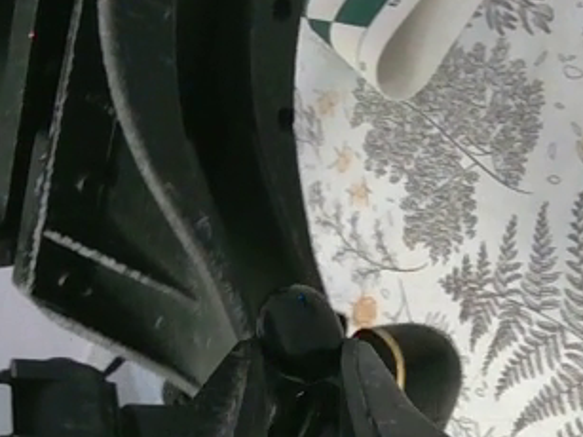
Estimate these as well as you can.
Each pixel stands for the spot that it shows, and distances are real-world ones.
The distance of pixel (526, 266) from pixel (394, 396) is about 24.0 cm.
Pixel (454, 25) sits 40.0 cm from the camera.
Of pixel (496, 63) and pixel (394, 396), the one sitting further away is pixel (496, 63).
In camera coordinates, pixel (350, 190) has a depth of 46.5 cm.
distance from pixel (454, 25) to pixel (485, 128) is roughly 6.0 cm
